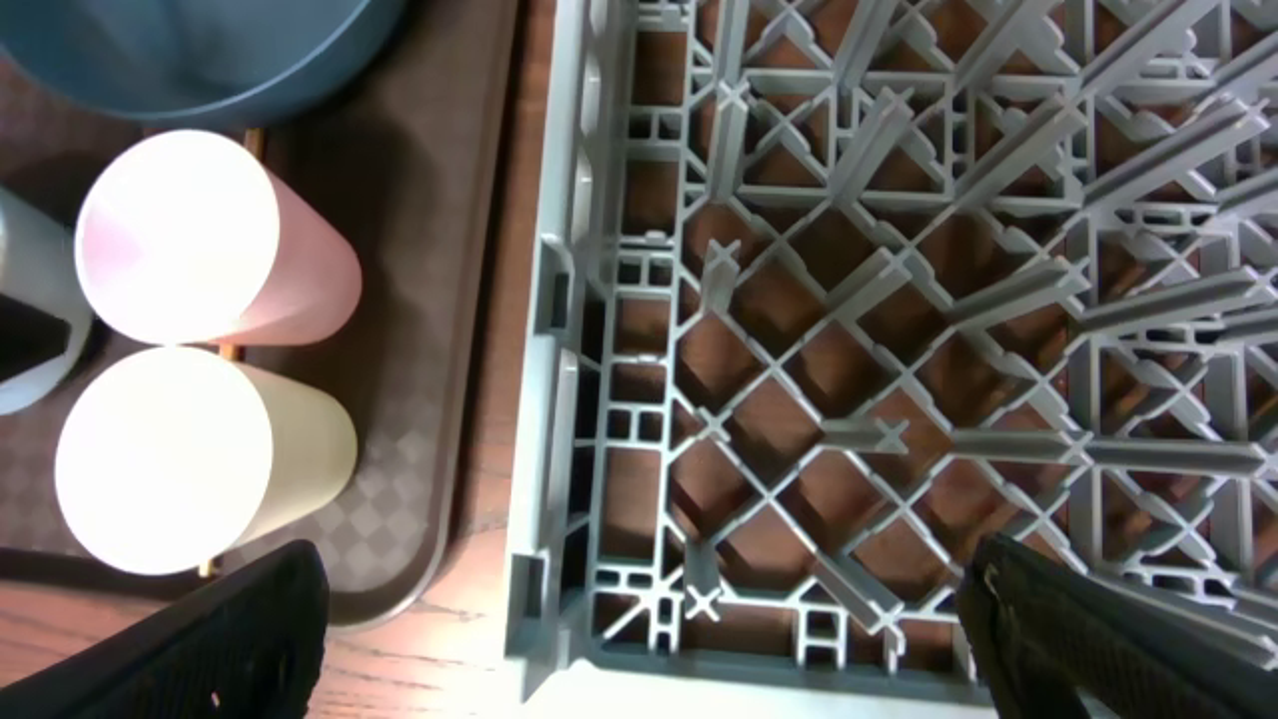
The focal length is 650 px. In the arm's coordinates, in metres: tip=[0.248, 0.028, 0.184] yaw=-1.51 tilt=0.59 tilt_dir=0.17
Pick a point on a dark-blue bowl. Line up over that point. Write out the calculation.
Dark-blue bowl: pixel (174, 62)
Going straight down, the gripper lands at: (667, 505)
Offset right in the image ≈ -0.248 m
Offset up in the image ≈ 0.215 m
Image right, in the arm's axes = (cos(yaw), sin(yaw)) = (cos(-1.51), sin(-1.51)) = (0.061, -0.998)
Image up, in the arm's axes = (-sin(yaw), cos(yaw)) = (0.998, 0.061)
Move = offset right × image right + offset up × image up = -0.248 × (0.061, -0.998) + 0.215 × (0.998, 0.061) = (0.199, 0.261) m
Goal = tip + move = (0.248, 0.028) + (0.199, 0.261) = (0.447, 0.289) m
Distance to move = √(0.199² + 0.261²) = 0.328 m
Lined up before the move (within 0.02 m)? 0.328 ≥ 0.02, so no
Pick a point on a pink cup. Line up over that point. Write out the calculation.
Pink cup: pixel (214, 262)
Going straight down, the gripper lands at: (667, 505)
Offset right in the image ≈ -0.155 m
Offset up in the image ≈ 0.086 m
Image right, in the arm's axes = (cos(yaw), sin(yaw)) = (cos(-1.51), sin(-1.51)) = (0.061, -0.998)
Image up, in the arm's axes = (-sin(yaw), cos(yaw)) = (0.998, 0.061)
Move = offset right × image right + offset up × image up = -0.155 × (0.061, -0.998) + 0.086 × (0.998, 0.061) = (0.076, 0.160) m
Goal = tip + move = (0.248, 0.028) + (0.076, 0.160) = (0.324, 0.188) m
Distance to move = √(0.076² + 0.160²) = 0.177 m
Lined up before the move (within 0.02 m)? 0.177 ≥ 0.02, so no
